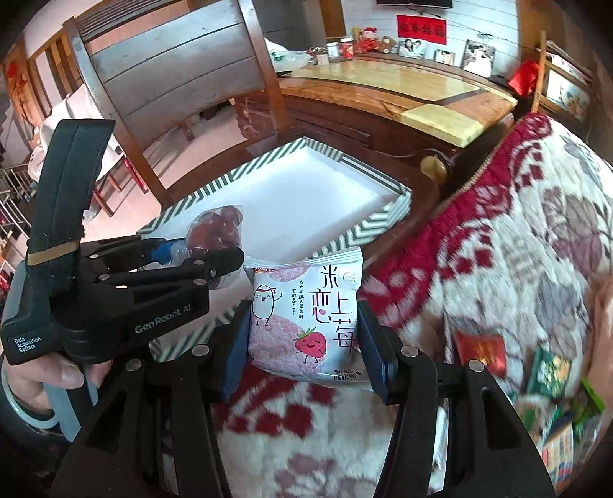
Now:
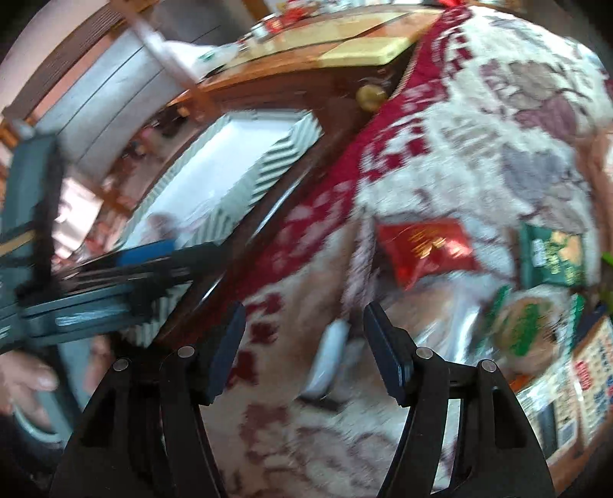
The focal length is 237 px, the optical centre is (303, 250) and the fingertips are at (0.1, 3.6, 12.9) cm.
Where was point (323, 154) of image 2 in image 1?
[405, 232]
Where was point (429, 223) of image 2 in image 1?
[485, 338]
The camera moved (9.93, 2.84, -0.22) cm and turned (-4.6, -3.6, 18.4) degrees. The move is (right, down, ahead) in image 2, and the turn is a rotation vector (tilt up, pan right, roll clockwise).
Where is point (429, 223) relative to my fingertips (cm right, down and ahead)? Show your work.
Same point in image 1: (485, 338)
Lens distortion: too large to triangulate
Depth ≈ 14.1 cm
Right of the camera ≈ 8.4 cm
Down from the camera ≈ -1.8 cm
From the fingertips = (right, down, depth) - fingertips = (8.4, -1.8, 14.1) - (0.1, 3.6, 12.9) = (8.3, -5.4, 1.2) cm
Is that point where the fingertips would close? no
